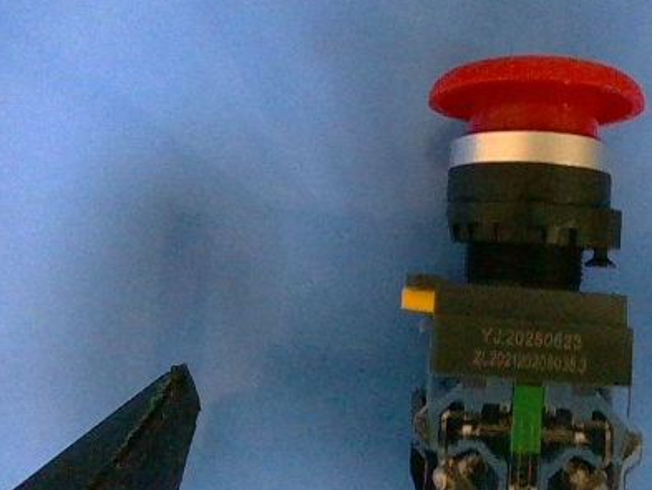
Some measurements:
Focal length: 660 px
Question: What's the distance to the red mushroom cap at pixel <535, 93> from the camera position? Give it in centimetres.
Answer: I'd estimate 10.4 cm.

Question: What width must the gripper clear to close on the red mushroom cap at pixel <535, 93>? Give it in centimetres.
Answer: I'd put it at 1.2 cm.

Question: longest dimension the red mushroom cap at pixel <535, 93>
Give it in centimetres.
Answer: Maybe 3.4 cm.

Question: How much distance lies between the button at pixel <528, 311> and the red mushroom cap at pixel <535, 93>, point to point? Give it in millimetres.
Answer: I get 34 mm.

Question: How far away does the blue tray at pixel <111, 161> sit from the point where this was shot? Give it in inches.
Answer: About 5.5 in.

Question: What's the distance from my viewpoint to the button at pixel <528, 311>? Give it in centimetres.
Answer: Approximately 10.2 cm.

